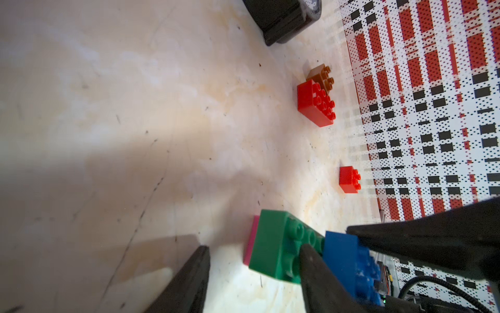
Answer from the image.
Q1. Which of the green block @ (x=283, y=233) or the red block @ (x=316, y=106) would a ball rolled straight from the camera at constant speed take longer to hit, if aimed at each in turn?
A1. the red block

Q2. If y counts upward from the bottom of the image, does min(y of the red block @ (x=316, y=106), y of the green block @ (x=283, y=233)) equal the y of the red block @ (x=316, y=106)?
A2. no

